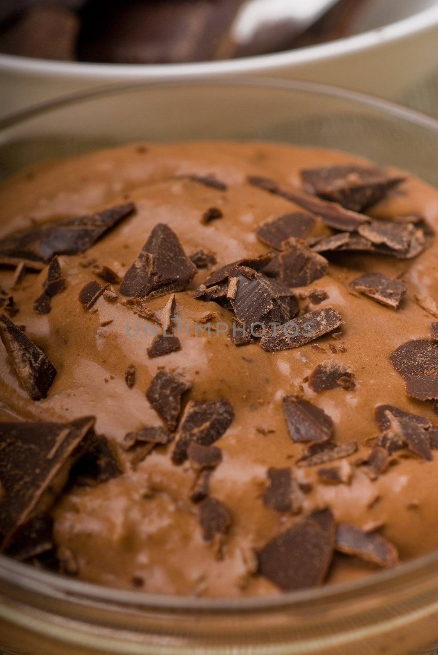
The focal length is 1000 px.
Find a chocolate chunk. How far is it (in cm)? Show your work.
Pixel: (315, 205)
Endpoints: (249, 177), (359, 224)
Span in pixels = √((359 − 249)² + (224 − 177)²) = 120 px
Real span ≈ 2.6 cm
Distance = focal length × real span / span in pixels = 1000 × 2.6 / 120 = 21.7 cm
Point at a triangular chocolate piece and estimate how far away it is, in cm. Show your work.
Pixel: (158, 267)
Endpoints: (133, 297), (178, 240)
Span in pixels = √((178 − 133)² + (297 − 240)²) = 73 px
Real span ≈ 1.4 cm
Distance = focal length × real span / span in pixels = 1000 × 1.4 / 73 = 19.2 cm
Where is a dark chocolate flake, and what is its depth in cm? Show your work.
Pixel: (349, 184)
Endpoints: (302, 180), (402, 181)
Span in pixels = √((402 − 302)² + (181 − 180)²) = 100 px
Real span ≈ 2.3 cm
Distance = focal length × real span / span in pixels = 1000 × 2.3 / 100 = 23.0 cm
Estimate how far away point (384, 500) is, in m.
0.169
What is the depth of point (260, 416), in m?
0.181
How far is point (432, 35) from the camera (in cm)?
27.1
